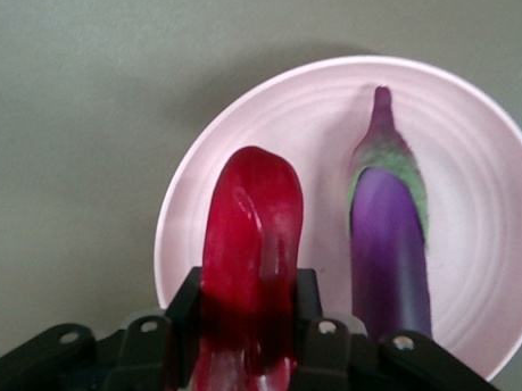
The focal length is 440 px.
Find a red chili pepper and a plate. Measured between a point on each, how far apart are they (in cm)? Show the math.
Red chili pepper: pixel (246, 363), depth ≈ 13.1 cm
Plate: pixel (488, 196), depth ≈ 23.1 cm
Difference across the image ≈ 12.6 cm
Depth difference = 23.1 − 13.1 = 10.0 cm
Straight-line distance = √(difference across the image² + depth difference²) = √(12.6² + 10.0²) = 16.1 cm
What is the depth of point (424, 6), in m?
0.225
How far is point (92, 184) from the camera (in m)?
0.227
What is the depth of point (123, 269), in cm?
23.6
